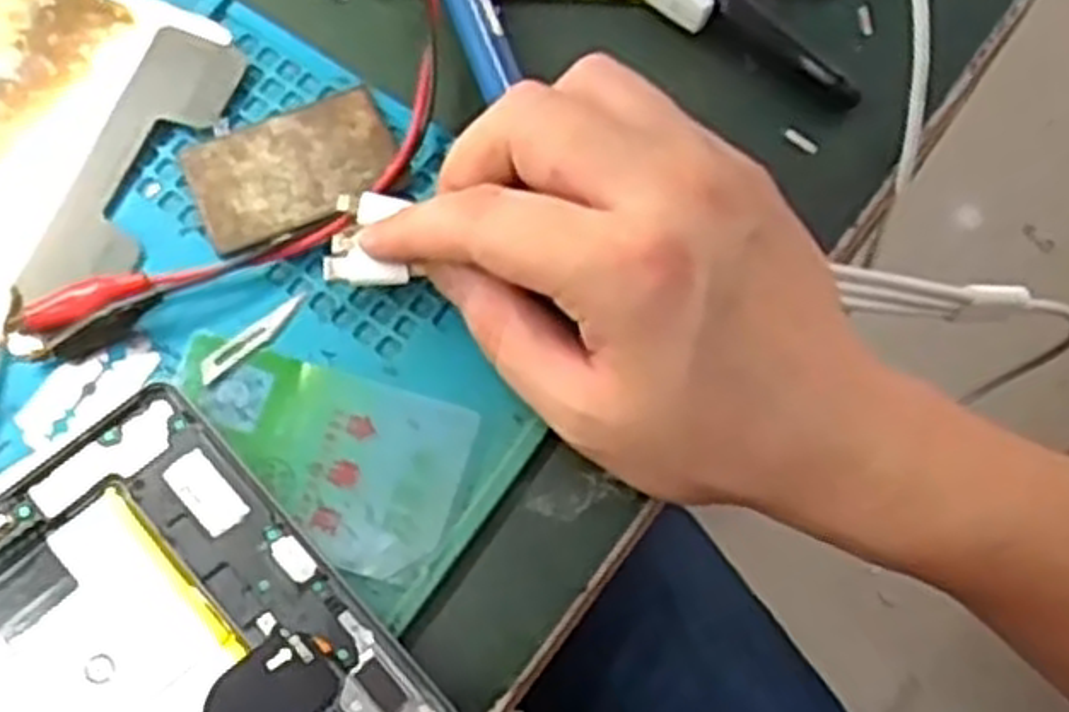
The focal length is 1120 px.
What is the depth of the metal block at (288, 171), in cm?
33.1
